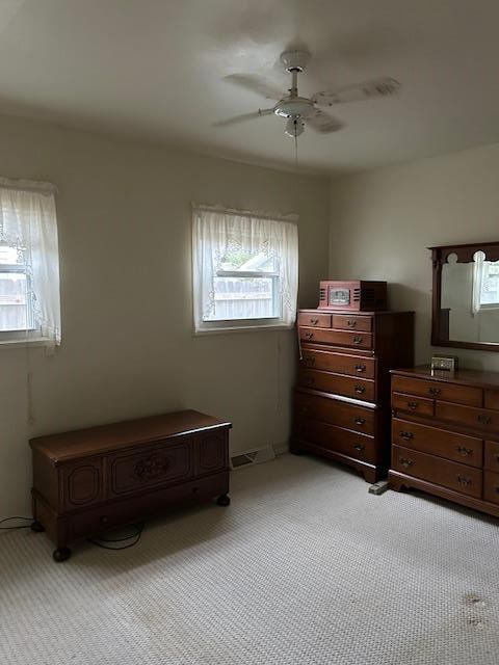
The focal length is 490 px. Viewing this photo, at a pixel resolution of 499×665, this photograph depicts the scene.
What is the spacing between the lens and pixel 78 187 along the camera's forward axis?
3.13 m

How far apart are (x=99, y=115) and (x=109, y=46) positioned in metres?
0.88

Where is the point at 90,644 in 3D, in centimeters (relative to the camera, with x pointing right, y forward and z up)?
(-65, 203, -128)

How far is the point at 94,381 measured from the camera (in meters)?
3.26

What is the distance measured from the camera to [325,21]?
6.16 ft

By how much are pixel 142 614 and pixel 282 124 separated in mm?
2801

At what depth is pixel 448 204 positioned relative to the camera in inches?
146

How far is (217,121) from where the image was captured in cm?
301

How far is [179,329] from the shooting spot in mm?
3658

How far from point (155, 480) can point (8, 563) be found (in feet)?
2.85

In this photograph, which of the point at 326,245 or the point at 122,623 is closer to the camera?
the point at 122,623

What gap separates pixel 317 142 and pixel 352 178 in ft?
3.40

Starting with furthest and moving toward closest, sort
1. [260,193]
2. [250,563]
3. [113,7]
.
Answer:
[260,193] → [250,563] → [113,7]

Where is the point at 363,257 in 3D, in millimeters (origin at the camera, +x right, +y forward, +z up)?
(996, 4324, 659)

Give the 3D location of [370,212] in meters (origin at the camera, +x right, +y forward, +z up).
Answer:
(1.04, 4.25, 1.03)

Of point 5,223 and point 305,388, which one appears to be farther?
point 305,388

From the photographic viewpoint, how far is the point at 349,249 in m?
4.43

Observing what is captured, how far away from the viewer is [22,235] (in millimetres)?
2900

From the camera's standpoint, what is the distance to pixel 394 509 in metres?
3.25

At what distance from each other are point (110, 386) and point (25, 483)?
2.55ft

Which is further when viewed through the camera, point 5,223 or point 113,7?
point 5,223

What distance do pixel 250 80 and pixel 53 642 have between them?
104 inches

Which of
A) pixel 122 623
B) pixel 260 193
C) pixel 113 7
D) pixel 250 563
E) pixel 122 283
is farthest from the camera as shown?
pixel 260 193
